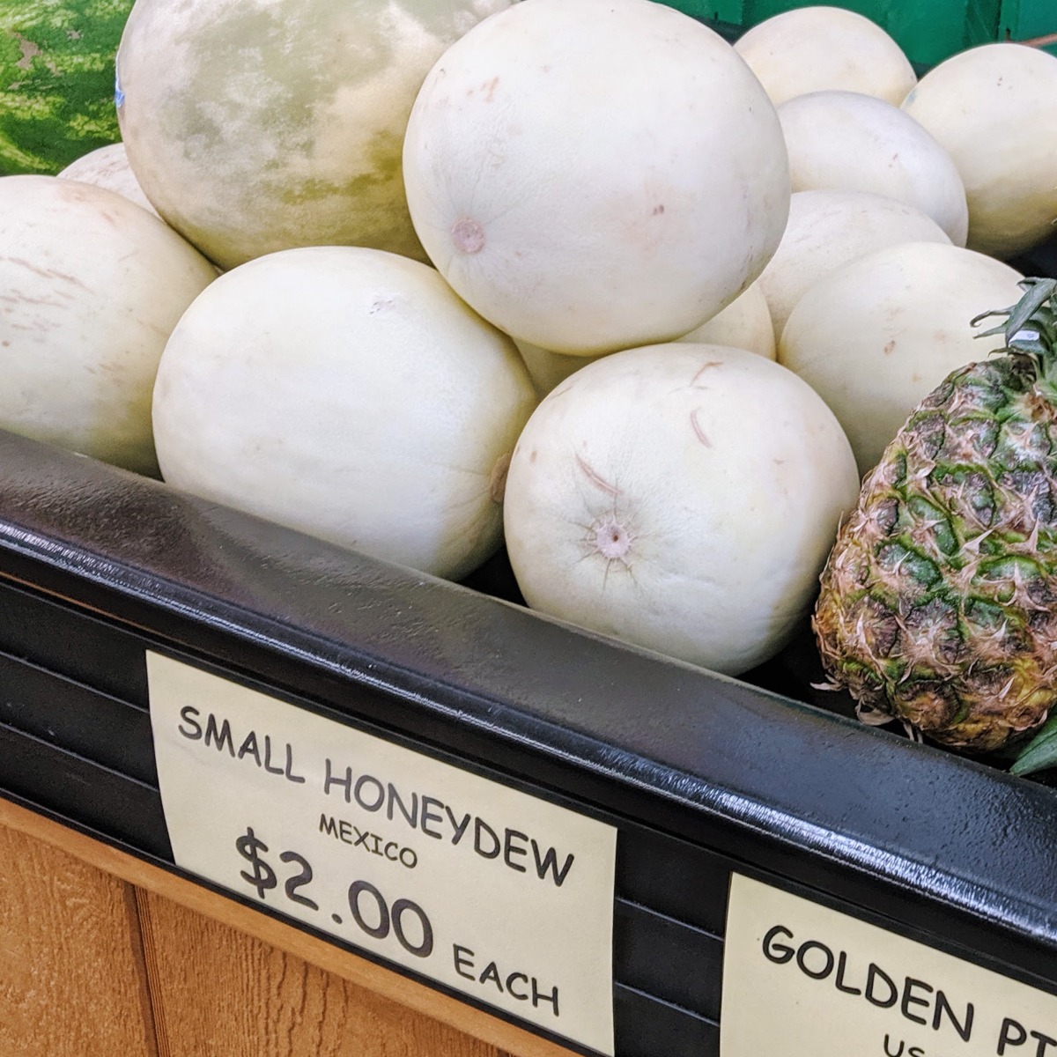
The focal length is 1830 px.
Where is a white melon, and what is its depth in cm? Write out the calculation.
Position in the image: (344, 405)
Edges: (170, 338), (506, 465)
Apparent span = √((506 − 170)² + (465 − 338)²) = 359 px
Physical span ≈ 15.5 cm
Depth = focal length × physical span ÷ apparent span = 1830 × 15.5 ÷ 359 = 79.0 cm
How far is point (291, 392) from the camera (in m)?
0.780
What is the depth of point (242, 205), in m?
0.857
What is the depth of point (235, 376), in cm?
78.4
